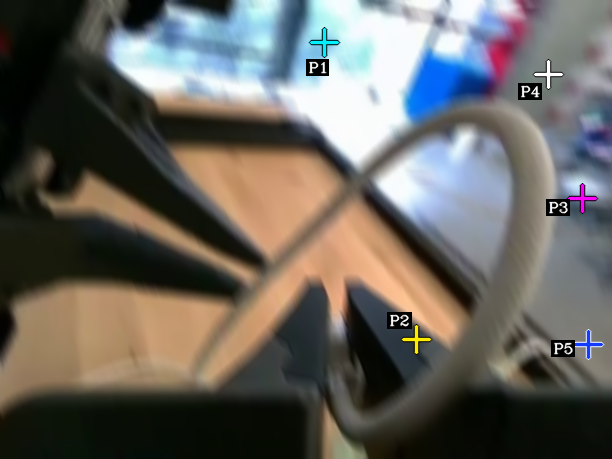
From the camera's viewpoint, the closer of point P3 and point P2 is point P2.
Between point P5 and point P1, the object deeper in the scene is point P1.
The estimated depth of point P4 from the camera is 3.67 m.
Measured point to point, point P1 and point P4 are 2.02 m apart.
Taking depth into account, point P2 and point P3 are 3.84 m apart.
